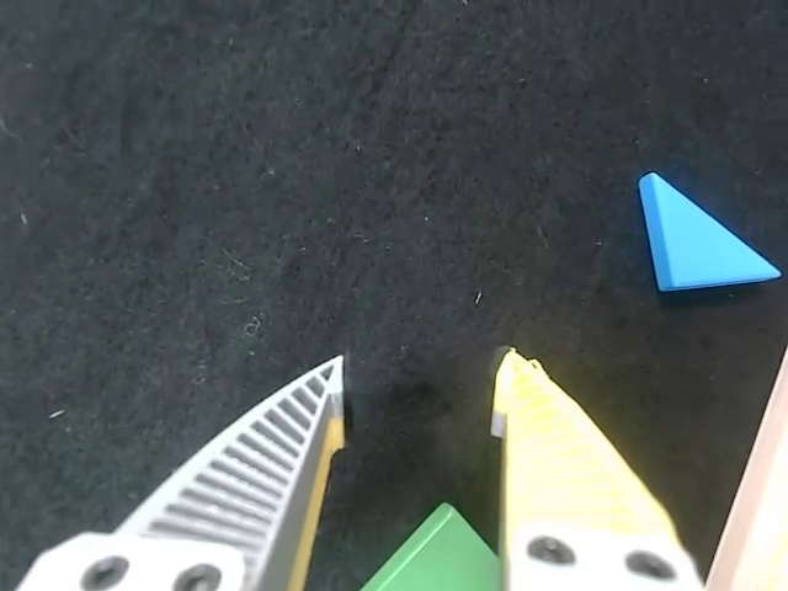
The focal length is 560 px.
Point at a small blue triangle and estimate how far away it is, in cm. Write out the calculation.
Pixel: (696, 246)
Edges: (660, 292), (716, 220)
Apparent size = √((716 - 660)² + (292 - 220)²) = 91 px
True size ≈ 2.6 cm
Distance = focal length × true size / apparent size = 560 × 2.6 / 91 = 16.0 cm
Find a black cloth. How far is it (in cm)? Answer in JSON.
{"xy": [186, 185], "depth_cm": 15.8}
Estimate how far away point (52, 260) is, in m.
0.152
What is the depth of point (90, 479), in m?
0.145
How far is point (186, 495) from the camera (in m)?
0.087
